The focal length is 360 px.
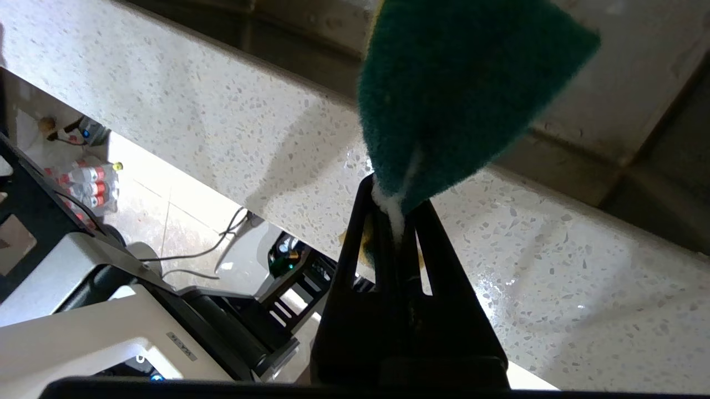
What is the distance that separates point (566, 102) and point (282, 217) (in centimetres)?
29.7

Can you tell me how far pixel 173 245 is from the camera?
60.96 inches

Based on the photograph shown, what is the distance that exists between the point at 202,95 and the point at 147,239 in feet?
5.274

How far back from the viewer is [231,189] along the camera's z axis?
0.876 feet

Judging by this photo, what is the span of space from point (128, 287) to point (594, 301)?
1.385 feet

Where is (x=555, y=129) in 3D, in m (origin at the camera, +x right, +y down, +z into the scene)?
(0.202, -0.070, 0.359)

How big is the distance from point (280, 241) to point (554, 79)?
3.375 feet

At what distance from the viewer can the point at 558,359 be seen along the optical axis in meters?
0.204

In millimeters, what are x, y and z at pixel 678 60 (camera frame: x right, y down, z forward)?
(278, -120, 306)

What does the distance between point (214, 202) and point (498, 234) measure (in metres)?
1.355

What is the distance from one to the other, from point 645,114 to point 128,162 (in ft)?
5.789

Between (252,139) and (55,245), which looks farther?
(55,245)

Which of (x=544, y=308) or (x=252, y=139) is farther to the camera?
(x=252, y=139)

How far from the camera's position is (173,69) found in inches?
10.24

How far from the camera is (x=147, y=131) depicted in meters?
0.288

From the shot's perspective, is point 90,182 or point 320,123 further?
point 90,182

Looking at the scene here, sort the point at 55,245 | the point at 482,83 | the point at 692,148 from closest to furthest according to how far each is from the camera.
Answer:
1. the point at 482,83
2. the point at 692,148
3. the point at 55,245

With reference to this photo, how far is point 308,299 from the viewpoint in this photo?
3.073 feet

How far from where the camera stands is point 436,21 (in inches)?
3.39

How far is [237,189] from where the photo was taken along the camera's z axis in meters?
0.265

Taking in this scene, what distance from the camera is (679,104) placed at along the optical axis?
31.1 centimetres

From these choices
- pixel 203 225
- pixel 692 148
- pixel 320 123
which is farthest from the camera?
pixel 203 225

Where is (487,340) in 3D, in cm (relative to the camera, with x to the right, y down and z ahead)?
(2.7, 2.9, 7.3)
